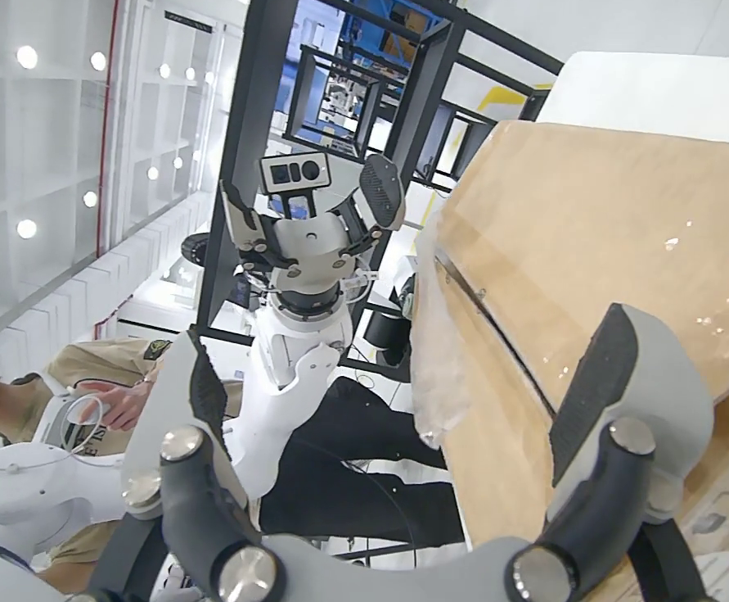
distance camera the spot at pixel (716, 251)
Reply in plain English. The z-distance from the camera to the spot at pixel (716, 251) is 11.5 centimeters.
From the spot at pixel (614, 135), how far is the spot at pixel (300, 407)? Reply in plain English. The real-world distance between the spot at pixel (614, 135) and the spot at pixel (300, 407) is approximately 42.1 centimeters.
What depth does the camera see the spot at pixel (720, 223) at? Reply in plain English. Relative to the camera, the spot at pixel (720, 223) sits at a depth of 11.6 centimeters.
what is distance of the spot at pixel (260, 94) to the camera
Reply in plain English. From where the picture was taken, the spot at pixel (260, 94) is about 77.9 centimeters away.
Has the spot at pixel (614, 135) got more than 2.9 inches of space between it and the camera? Yes
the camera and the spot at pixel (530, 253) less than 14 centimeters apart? No
